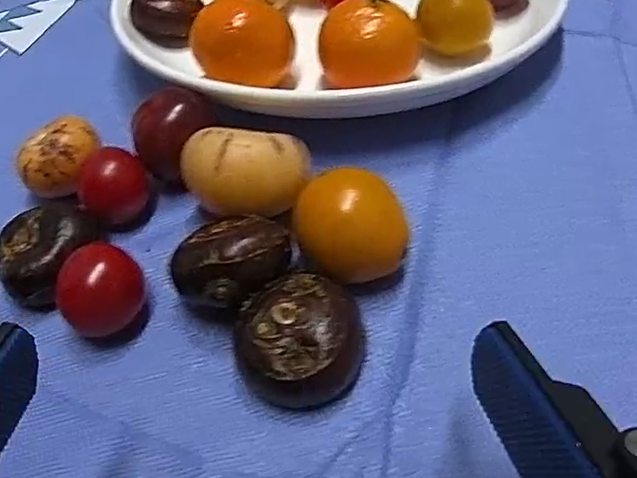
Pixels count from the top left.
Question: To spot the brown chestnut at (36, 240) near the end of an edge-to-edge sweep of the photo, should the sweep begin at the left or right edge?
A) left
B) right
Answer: B) right

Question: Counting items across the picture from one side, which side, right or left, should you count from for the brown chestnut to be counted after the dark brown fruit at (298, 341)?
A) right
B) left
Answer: A) right

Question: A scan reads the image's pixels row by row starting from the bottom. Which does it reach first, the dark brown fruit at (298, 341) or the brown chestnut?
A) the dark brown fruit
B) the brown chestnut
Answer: A) the dark brown fruit

